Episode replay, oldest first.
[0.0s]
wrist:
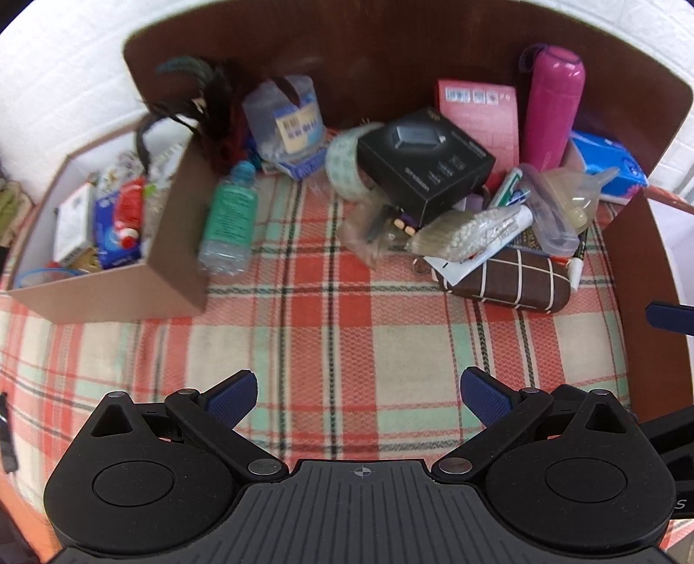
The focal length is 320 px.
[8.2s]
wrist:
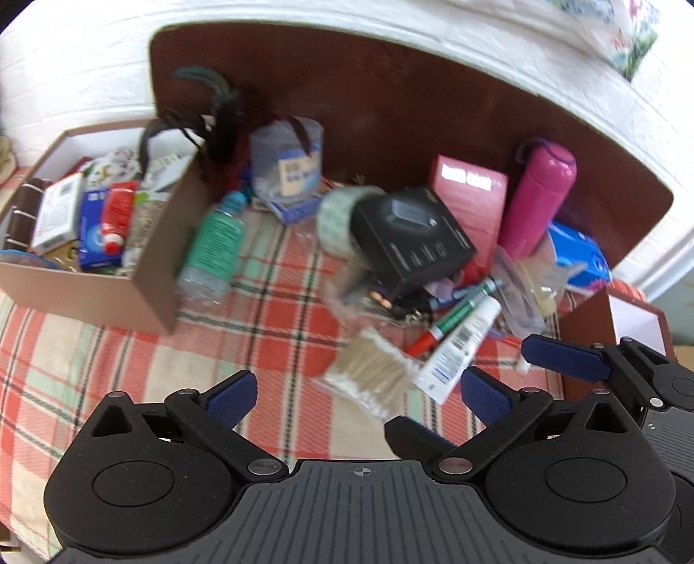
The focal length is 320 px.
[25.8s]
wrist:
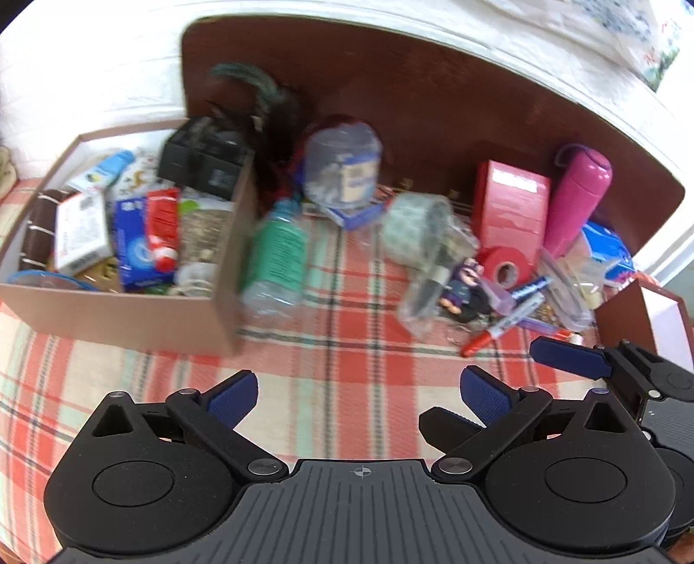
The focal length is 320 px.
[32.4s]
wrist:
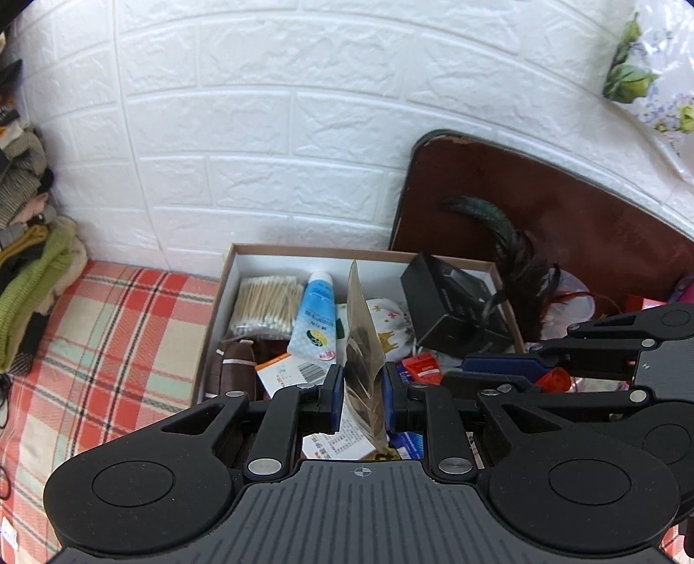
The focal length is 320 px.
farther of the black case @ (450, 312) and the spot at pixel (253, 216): The spot at pixel (253, 216)
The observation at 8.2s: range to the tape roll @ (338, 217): 0.347 m
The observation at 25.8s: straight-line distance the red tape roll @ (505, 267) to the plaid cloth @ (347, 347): 0.239 m
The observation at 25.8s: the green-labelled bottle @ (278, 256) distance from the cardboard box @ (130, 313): 0.152 m
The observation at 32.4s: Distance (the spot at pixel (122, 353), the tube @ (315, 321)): 0.286 m
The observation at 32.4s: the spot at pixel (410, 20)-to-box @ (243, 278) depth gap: 0.159 m
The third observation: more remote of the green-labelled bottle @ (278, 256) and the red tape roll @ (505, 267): The red tape roll
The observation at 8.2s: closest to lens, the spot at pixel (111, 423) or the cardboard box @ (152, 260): The spot at pixel (111, 423)
